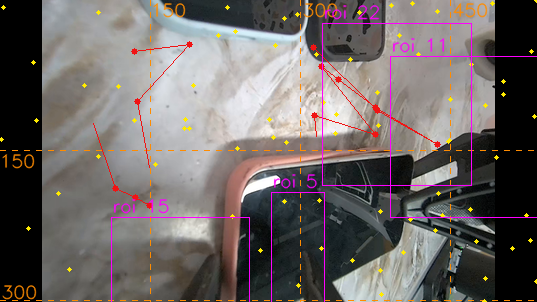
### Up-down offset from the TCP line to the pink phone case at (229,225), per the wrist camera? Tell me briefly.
Shift 1.5 cm up to line up.

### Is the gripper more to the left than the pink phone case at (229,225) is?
no

